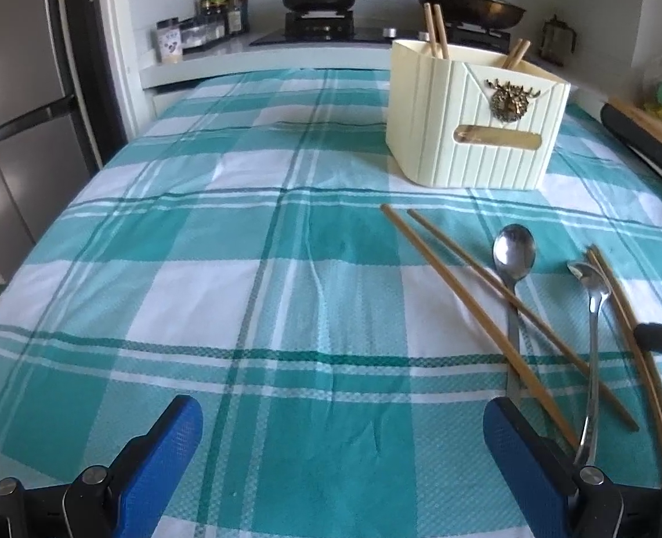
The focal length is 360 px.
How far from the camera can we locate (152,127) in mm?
482

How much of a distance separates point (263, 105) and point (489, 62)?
0.330 metres

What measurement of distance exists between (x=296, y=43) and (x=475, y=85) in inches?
24.17

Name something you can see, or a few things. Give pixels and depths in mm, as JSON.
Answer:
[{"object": "teal-and-white plaid tablecloth", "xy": [239, 287], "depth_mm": 230}]

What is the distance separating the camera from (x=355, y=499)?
13.3 centimetres

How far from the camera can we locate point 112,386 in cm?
17.3

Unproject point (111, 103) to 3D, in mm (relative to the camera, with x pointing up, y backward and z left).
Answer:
(387, -642, 498)

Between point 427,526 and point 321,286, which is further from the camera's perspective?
point 321,286

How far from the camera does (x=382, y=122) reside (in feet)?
1.453

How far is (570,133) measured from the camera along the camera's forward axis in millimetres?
489

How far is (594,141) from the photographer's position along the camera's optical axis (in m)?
0.481

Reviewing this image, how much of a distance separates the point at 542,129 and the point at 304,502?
0.350 m

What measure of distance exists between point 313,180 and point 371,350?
19.0 centimetres

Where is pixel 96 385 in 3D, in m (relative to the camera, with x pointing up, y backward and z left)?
(-0.066, -0.173, 0.141)

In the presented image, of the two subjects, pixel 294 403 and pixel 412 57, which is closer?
pixel 294 403

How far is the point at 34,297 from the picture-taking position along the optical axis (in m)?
0.225

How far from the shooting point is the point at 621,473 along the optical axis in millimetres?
123

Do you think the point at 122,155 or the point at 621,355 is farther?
the point at 122,155
